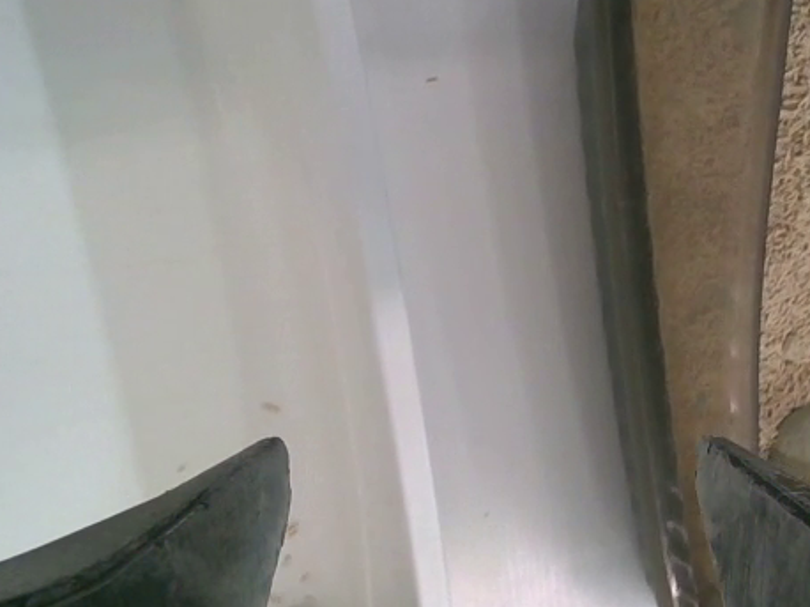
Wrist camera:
Should the end effector go left or right so it's aligned with the litter box seen at (630,299)?
right
Depth estimate for the litter box seen at (630,299), please. (Unit: cm)
roughly 24.0 centimeters
